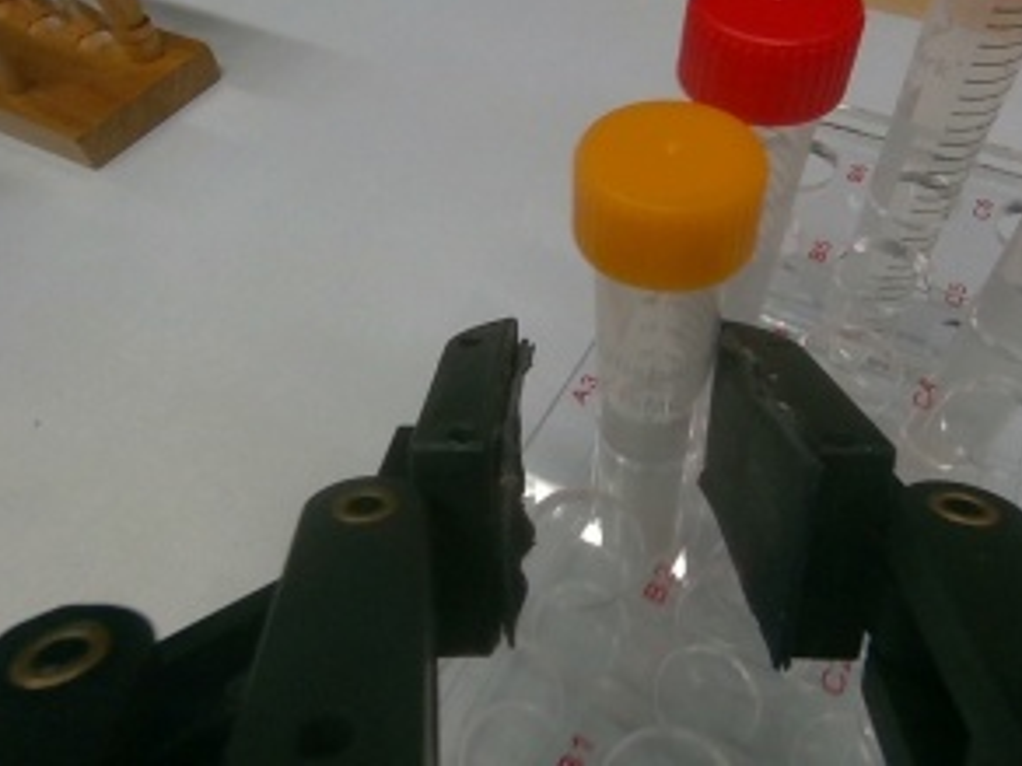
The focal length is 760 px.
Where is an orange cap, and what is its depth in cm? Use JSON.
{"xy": [670, 159], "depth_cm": 7.9}
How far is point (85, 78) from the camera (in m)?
0.289
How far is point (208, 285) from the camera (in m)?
0.239
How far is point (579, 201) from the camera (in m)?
0.083
